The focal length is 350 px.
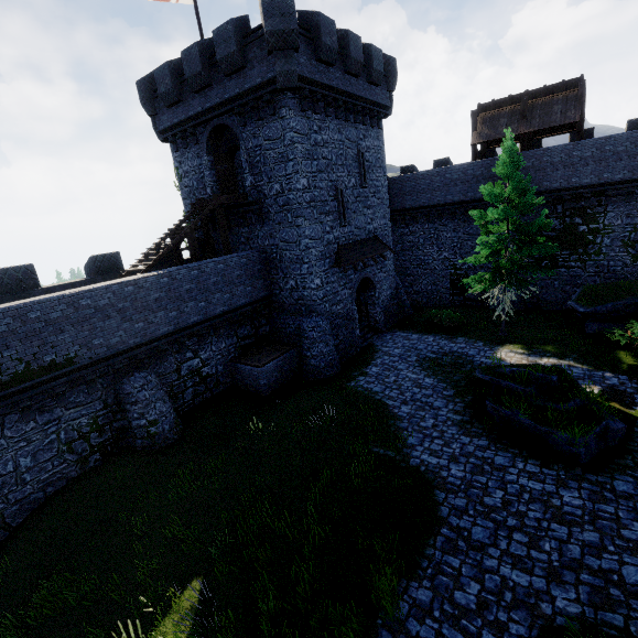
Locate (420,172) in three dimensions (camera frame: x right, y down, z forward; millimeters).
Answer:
(7651, -11091, 26451)

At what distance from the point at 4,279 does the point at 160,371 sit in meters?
6.95

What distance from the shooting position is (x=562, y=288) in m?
24.0

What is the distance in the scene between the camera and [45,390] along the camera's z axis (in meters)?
11.8

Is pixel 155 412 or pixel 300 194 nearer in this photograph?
pixel 155 412

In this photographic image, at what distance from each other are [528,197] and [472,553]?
1570 centimetres

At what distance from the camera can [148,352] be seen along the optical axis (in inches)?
591

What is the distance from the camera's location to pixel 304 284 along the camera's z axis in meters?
18.6

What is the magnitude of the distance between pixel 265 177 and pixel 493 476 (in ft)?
52.7

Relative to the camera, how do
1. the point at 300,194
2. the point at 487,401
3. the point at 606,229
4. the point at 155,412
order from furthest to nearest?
the point at 606,229, the point at 300,194, the point at 155,412, the point at 487,401

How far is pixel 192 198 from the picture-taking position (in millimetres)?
21745

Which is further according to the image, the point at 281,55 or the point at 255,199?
the point at 255,199

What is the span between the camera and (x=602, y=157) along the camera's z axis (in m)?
20.4

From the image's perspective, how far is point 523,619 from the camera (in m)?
6.86

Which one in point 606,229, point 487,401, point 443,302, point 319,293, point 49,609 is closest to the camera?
point 49,609

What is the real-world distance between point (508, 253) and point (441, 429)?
1066cm

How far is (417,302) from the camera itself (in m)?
30.4

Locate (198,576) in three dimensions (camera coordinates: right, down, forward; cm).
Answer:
(-299, 641, 890)

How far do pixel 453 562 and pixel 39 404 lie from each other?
44.1 feet

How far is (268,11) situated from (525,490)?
19.3m

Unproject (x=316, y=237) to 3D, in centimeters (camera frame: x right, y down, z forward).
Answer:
(-12, -421, 1807)

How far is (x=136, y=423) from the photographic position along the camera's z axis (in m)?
14.0
